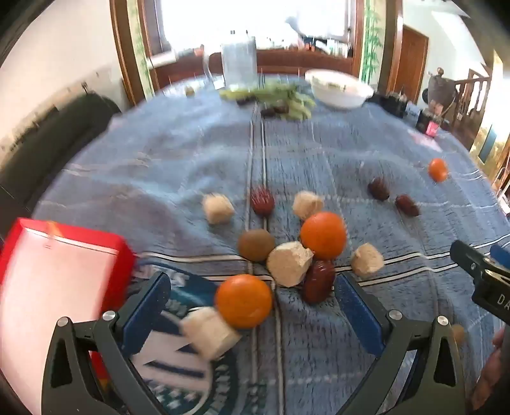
Prompt: If the robot picked up the brown round fruit at pixel (255, 244), which way would it have to carry it in the image to reach the white bowl at pixel (338, 90), down or up?
Response: up

Prompt: Check this for me: is the brown round fruit at pixel (255, 244) narrower than 1.8 in? Answer yes or no.
Response: yes

Prompt: To end up at the orange at pixel (243, 300), should the white bowl at pixel (338, 90) be nudged left or right?
Response: left

Prompt: In this photo, with respect to the brown round fruit at pixel (255, 244), does the white bowl at pixel (338, 90) appear left or right?
Response: right

Prompt: With the orange at pixel (243, 300) as the destination, does the white bowl at pixel (338, 90) travel closer to the camera or farther from the camera?
Response: closer

Prompt: To reach the white bowl at pixel (338, 90), which is stationary, would the brown round fruit at pixel (255, 244) move closer to the camera or farther from the camera?
Response: farther

